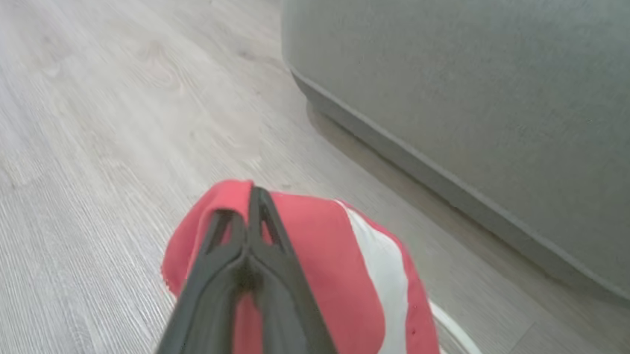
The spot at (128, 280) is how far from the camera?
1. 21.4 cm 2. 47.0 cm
2. 47.0 cm
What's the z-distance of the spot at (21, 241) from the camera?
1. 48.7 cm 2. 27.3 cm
1. 48.7 cm
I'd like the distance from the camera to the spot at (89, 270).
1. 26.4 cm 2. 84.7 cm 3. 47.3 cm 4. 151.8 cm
3. 47.3 cm
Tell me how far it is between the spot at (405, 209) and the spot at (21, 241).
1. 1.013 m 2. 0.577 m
2. 0.577 m
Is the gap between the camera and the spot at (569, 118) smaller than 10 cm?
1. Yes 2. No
2. No
